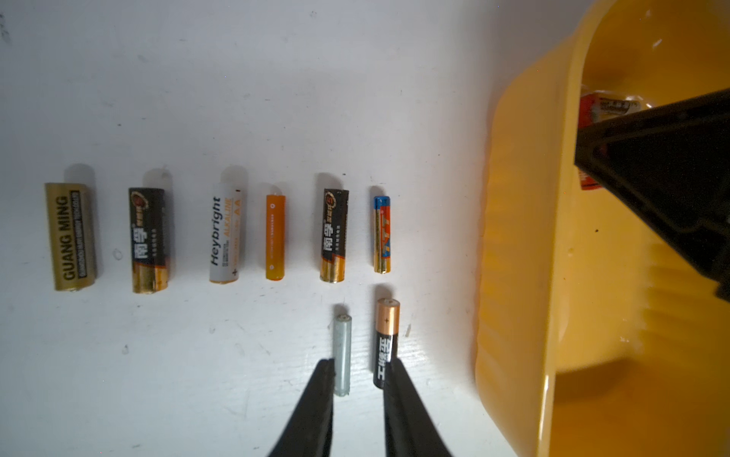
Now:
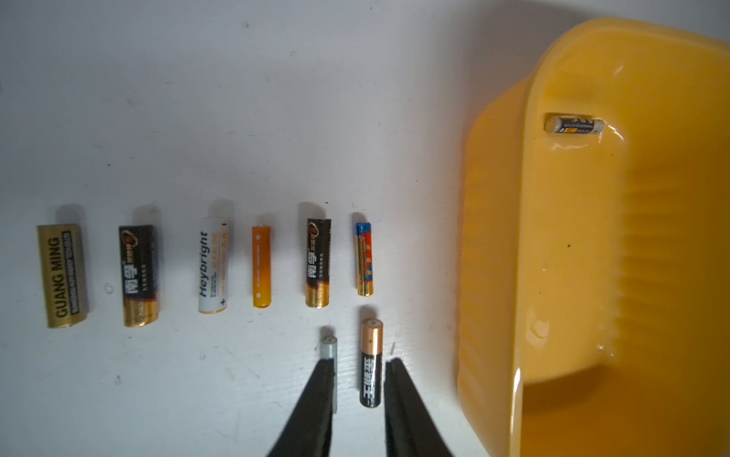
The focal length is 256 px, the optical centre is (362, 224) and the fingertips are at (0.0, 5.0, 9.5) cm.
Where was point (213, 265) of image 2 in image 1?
[225, 233]
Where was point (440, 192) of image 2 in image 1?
[462, 169]
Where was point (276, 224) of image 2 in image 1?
[291, 194]
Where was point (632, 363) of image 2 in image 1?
[661, 358]
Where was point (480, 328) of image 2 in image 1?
[504, 310]
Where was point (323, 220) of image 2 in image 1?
[341, 190]
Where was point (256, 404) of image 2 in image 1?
[266, 381]
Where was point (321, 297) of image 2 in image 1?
[337, 272]
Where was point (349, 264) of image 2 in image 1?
[366, 240]
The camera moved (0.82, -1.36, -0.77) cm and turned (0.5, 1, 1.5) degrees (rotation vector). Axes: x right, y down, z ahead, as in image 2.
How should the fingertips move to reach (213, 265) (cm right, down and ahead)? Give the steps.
In image 1: (225, 233)
Lens distortion: small, but non-square pixels can throw off triangulation
Depth by eye ≈ 13.6 cm
Right of the camera ≈ -7.9 cm
Down from the camera ≈ 2.0 cm
From the fingertips = (right, down, depth) - fingertips = (-7.9, 2.0, 13.6) - (0.0, 5.0, 9.5) = (-7.9, -3.0, 4.1) cm
Between the fingers? no
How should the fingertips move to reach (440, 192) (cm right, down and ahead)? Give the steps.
In image 1: (462, 169)
Lens distortion: small
With the camera's turn undone = (462, 169) rotated by (-0.5, -1, -1.5) degrees = (455, 169)
Shift in y = 169 - 192 = -23 px
Pixels from centre = 169 - 224 = -55 px
Depth = (focal length · move down - pixels from centre · move ahead) / shift = (256 · (-1.36) - (-55) · (-0.77)) / (-23) = (-348.16 - 42.35) / (-23) = -390.51 / (-23) = 17.0 cm
Right of the camera = (x - centre x) · depth / focal length = (440 - 362) · 17.0 / 256 = 5.2 cm
Down from the camera = (y - centre y) · depth / focal length = (192 - 224) · 17.0 / 256 = -2.1 cm
From the fingertips = (right, down, depth) - fingertips = (5.2, -2.1, 17.0) - (0.0, 5.0, 9.5) = (5.2, -7.1, 7.5) cm
Between the fingers? no
